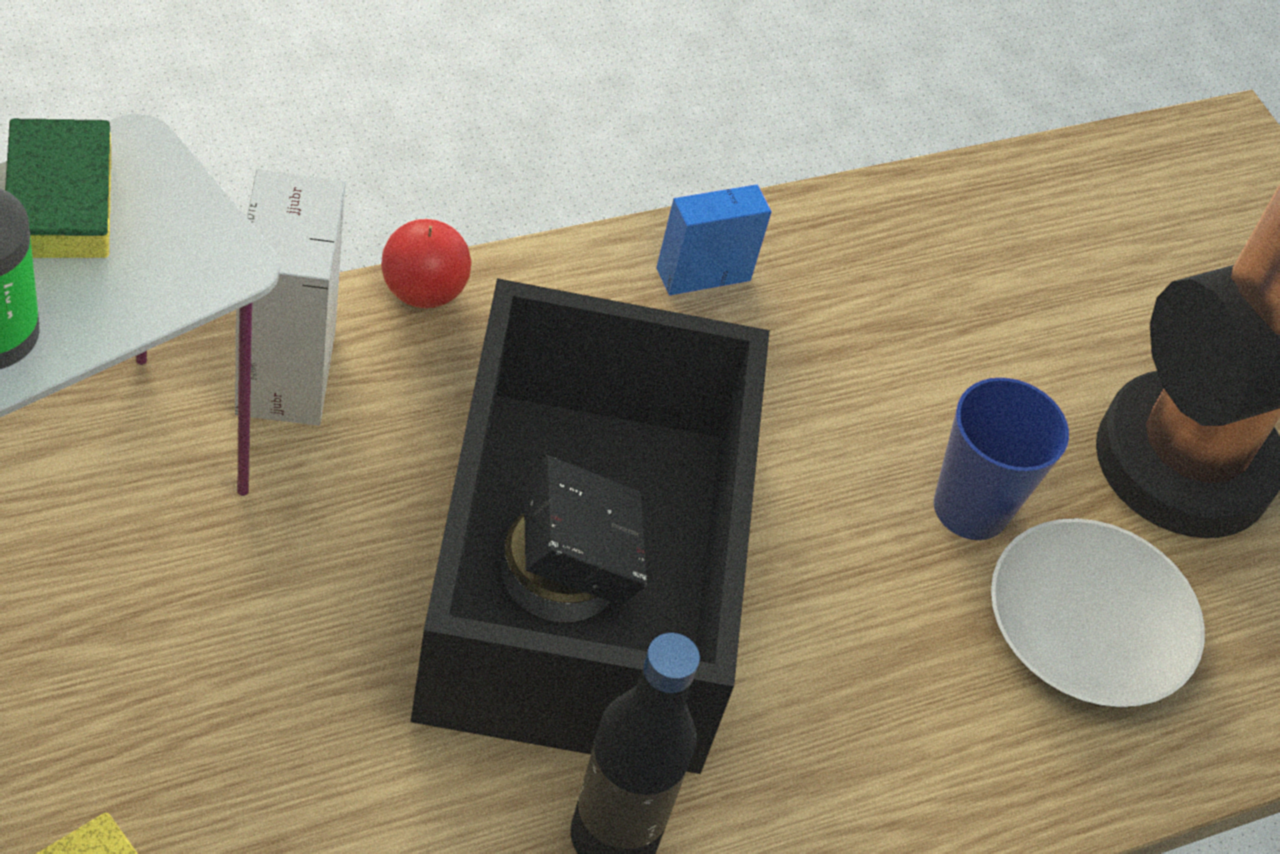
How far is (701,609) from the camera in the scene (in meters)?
1.506

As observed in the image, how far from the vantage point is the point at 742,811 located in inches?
56.28

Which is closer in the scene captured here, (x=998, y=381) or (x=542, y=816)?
(x=542, y=816)

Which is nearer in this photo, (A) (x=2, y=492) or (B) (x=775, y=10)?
(A) (x=2, y=492)

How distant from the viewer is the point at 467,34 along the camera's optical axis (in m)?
3.161

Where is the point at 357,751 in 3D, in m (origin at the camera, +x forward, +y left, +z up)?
(1.411, 0.188, -0.216)

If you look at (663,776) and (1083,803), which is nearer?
(663,776)

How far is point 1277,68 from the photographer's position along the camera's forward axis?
3.408 metres

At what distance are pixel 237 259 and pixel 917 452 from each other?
0.571 meters

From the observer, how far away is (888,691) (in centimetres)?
150.5

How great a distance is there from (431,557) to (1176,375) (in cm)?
55.8

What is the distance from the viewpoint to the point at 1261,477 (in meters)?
1.632

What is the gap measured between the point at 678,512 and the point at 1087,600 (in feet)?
1.020

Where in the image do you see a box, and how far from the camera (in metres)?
(297,296), 1.449 metres

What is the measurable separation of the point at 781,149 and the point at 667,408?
1588 millimetres

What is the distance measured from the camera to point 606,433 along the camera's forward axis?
1.599m

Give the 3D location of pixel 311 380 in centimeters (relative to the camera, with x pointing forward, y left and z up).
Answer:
(152.2, 23.6, 3.3)

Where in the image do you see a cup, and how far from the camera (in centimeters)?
(1006, 437), 159.1 centimeters

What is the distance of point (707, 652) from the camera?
141.3 centimetres
